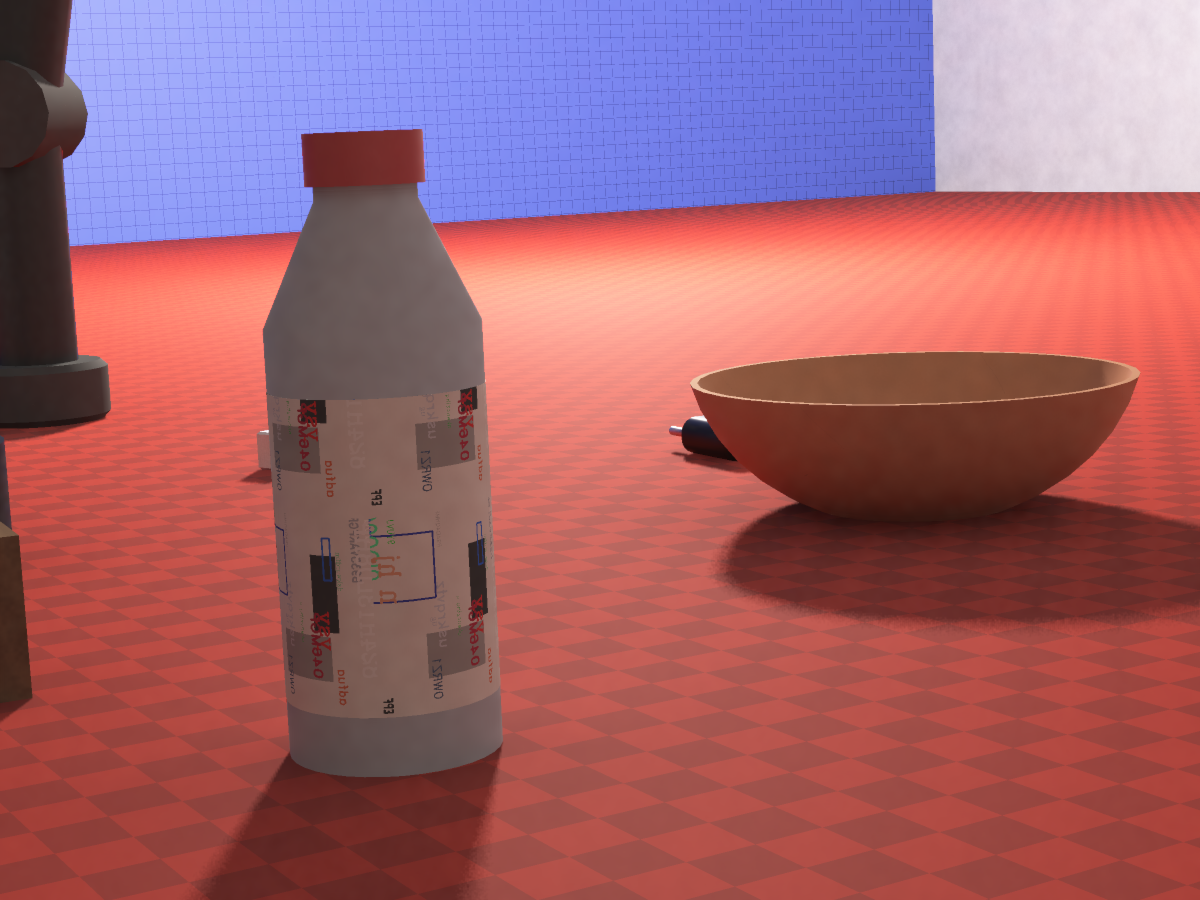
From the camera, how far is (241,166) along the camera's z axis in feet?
12.551

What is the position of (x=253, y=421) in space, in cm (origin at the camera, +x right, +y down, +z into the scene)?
(-19.9, -1.6, 118.8)

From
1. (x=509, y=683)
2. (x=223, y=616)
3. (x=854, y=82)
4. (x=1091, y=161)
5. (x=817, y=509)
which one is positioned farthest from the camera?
(x=854, y=82)

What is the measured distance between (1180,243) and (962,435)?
1.808 meters

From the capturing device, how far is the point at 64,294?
3.984 ft

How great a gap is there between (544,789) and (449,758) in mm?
31

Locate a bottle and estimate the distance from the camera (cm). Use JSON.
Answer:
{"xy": [380, 476], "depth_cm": 49.7}

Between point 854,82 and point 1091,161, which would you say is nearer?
point 1091,161

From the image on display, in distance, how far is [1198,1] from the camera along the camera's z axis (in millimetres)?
3969

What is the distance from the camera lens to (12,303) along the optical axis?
1.202 meters

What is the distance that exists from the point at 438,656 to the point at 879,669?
5.73 inches

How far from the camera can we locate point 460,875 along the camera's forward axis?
1.438 ft

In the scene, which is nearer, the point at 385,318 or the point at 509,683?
the point at 385,318

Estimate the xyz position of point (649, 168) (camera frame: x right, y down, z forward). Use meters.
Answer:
(0.102, -0.583, 4.284)

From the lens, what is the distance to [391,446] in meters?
0.497

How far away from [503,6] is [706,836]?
12.285ft

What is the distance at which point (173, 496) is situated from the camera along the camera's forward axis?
939 mm

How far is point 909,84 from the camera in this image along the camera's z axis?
4.613m
